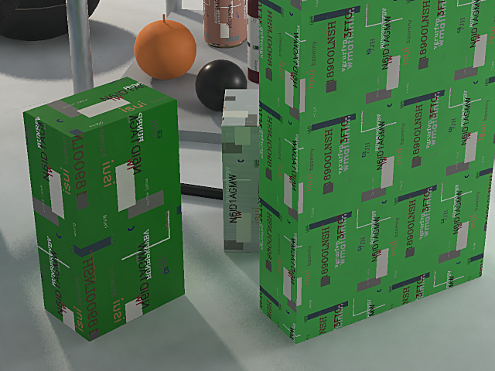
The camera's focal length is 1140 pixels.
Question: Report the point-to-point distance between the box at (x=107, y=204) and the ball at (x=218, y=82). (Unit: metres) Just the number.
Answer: 0.381

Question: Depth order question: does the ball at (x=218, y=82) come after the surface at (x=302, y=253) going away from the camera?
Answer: yes

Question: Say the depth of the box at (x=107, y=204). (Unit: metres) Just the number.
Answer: 0.864

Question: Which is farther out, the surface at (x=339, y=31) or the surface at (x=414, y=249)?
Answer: surface at (x=414, y=249)

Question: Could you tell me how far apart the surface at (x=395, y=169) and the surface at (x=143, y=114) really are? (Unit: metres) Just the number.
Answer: 0.196

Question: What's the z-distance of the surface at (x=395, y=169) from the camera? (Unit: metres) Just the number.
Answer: 0.874

